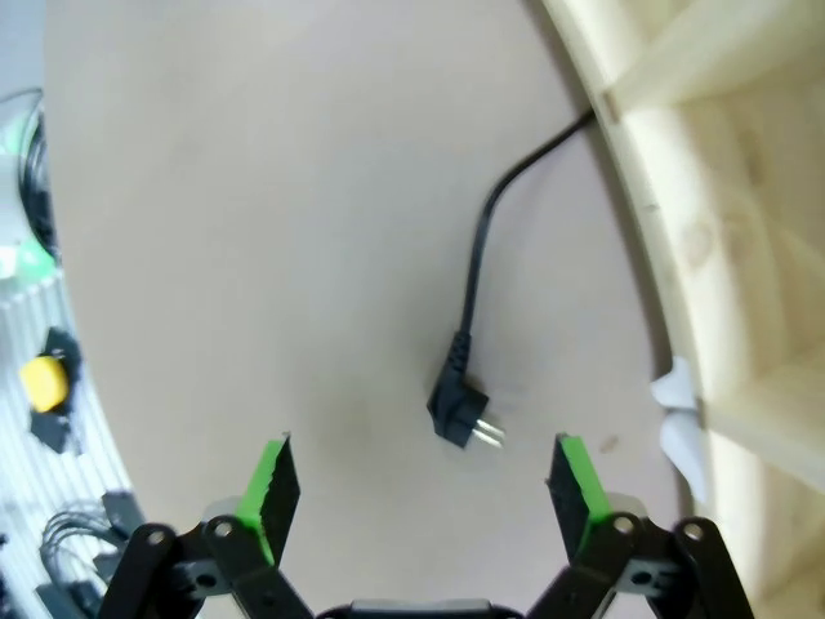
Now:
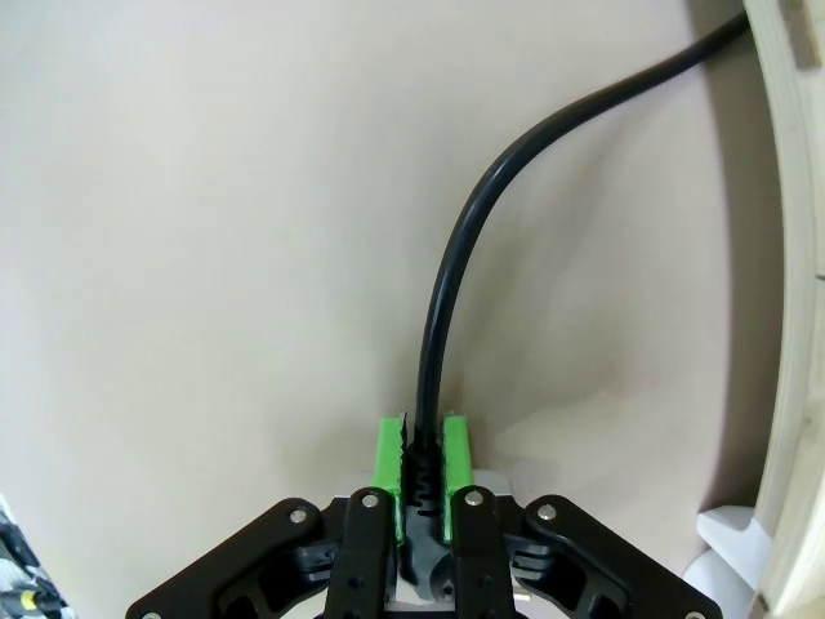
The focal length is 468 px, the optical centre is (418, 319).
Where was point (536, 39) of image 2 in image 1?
[497, 135]
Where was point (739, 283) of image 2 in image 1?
[627, 237]
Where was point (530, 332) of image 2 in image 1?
[520, 280]
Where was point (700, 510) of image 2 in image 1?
[651, 380]
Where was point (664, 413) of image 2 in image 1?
[605, 316]
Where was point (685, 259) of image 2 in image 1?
[592, 230]
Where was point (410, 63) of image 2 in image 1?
[438, 156]
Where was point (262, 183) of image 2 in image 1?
[369, 223]
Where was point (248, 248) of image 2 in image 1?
[364, 258]
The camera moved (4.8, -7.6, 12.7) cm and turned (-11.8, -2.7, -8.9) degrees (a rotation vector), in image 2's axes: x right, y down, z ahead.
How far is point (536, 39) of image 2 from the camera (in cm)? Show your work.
Same point in image 1: (497, 135)
Lens distortion: too large to triangulate
Depth by eye ≈ 12.6 cm
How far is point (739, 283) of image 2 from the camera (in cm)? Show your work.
Same point in image 1: (627, 237)
Lens distortion: too large to triangulate
Depth by eye ≈ 14.1 cm
